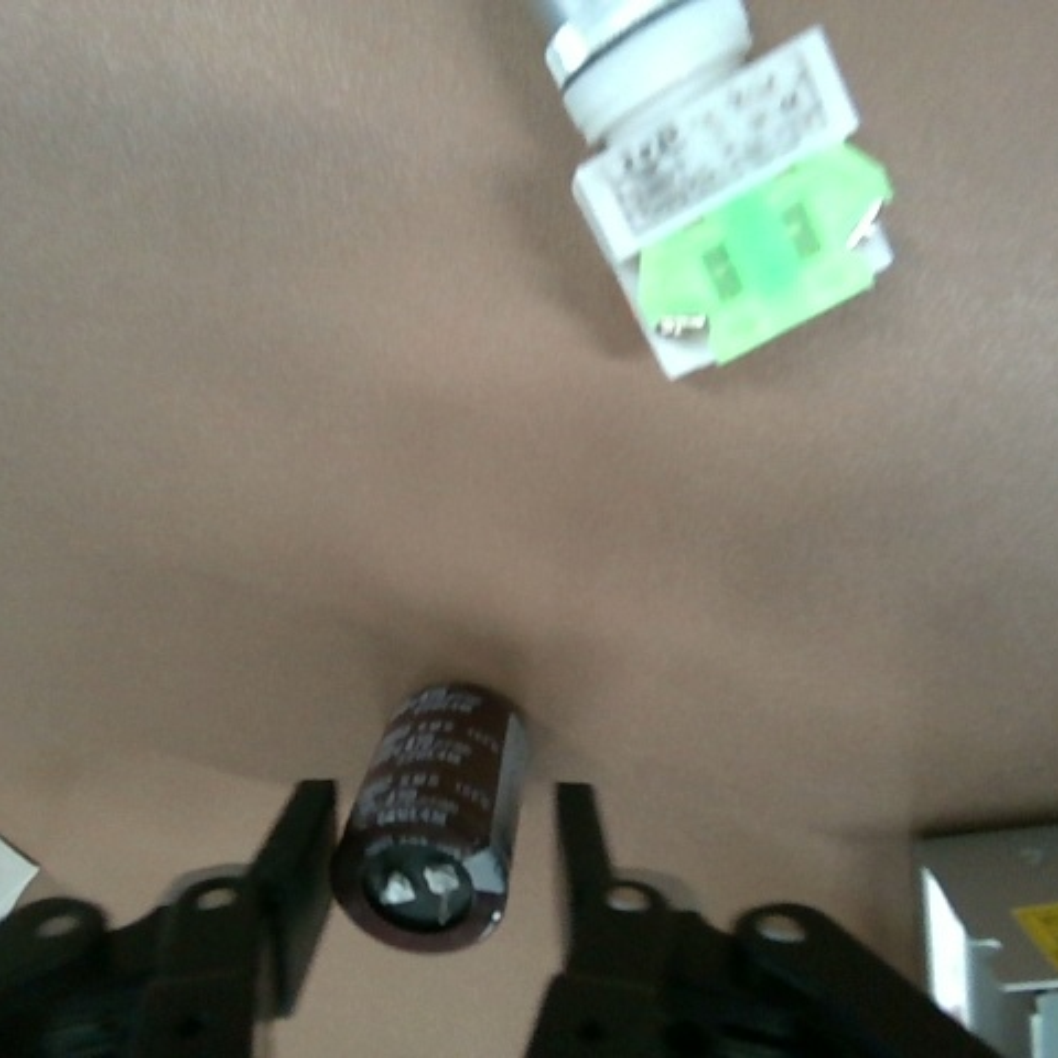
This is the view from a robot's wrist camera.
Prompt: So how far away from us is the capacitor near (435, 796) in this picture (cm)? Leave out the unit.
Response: 13.8

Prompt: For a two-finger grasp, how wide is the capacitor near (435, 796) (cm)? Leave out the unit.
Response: 2.8

